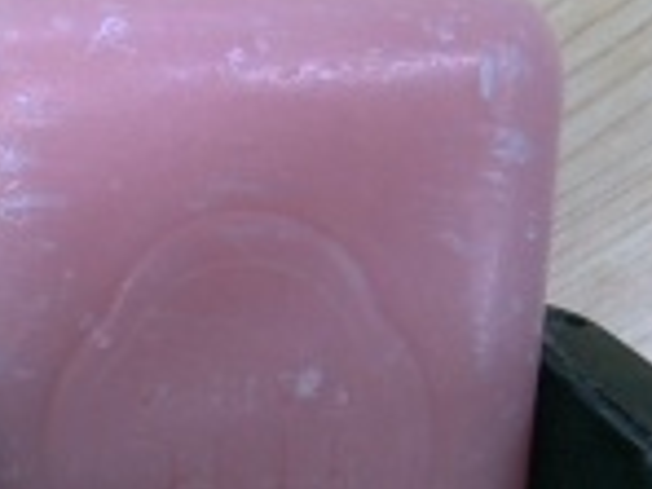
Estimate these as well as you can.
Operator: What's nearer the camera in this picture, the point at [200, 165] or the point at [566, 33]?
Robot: point at [200, 165]
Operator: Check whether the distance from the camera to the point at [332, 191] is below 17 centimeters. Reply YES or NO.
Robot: YES
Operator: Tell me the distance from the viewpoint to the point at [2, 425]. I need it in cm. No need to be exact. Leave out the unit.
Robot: 7
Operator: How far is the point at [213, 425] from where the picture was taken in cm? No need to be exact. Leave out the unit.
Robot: 7
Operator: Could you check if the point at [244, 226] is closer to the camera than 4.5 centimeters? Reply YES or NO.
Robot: NO
